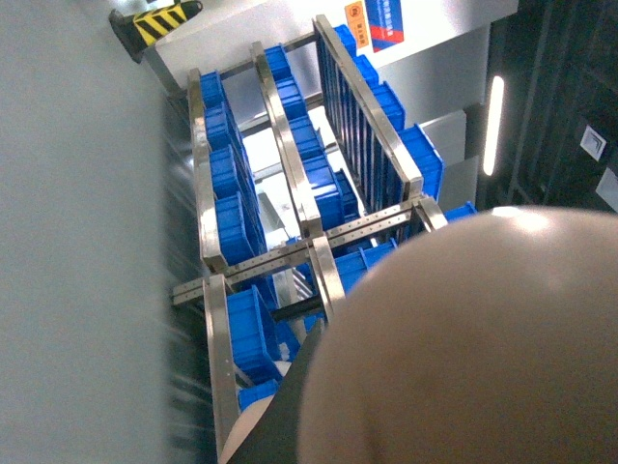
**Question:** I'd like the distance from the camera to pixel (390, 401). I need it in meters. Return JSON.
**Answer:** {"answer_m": 0.061}

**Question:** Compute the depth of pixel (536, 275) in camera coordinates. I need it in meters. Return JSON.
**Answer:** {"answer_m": 0.061}

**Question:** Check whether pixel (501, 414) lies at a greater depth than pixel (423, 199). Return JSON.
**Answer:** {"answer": false}

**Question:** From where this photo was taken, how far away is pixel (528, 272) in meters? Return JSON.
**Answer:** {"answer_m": 0.062}

